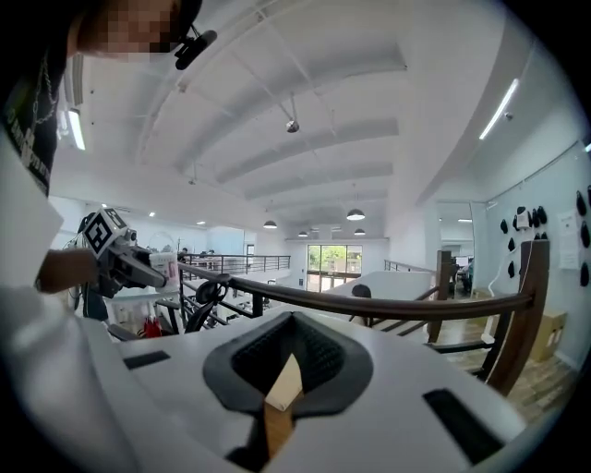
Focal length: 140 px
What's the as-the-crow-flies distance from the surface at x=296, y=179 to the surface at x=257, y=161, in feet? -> 5.0 feet
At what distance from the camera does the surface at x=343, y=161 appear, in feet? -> 11.1 feet
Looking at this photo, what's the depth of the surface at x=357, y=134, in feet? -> 7.9 feet
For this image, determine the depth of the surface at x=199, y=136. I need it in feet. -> 7.5 feet
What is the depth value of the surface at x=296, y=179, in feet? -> 15.0 feet
